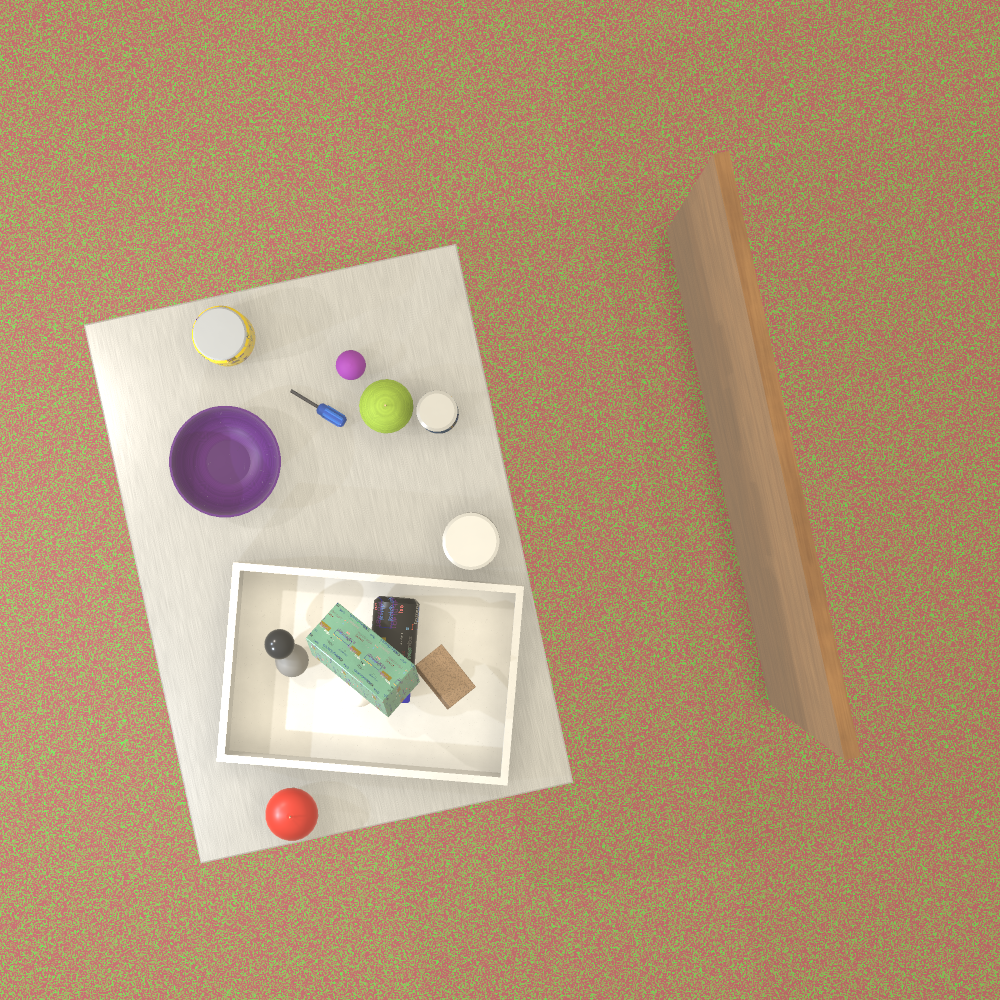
the jar @ (223, 336) depth estimate	14.0 ft
depth reading for the ball @ (293, 662)	14.3 ft
measured distance the jar @ (223, 336) to the spot at (466, 722)	2.0 ft
the spot at (656, 385) to the spot at (466, 722) depth separation	2.4 ft
real distance the ball @ (293, 662) to the screwdriver @ (325, 411)	1.1 ft
farther-by the spot at (515, 451) vs the can @ (470, 541)	2.8 ft
measured depth of the screwdriver @ (325, 411)	14.4 ft
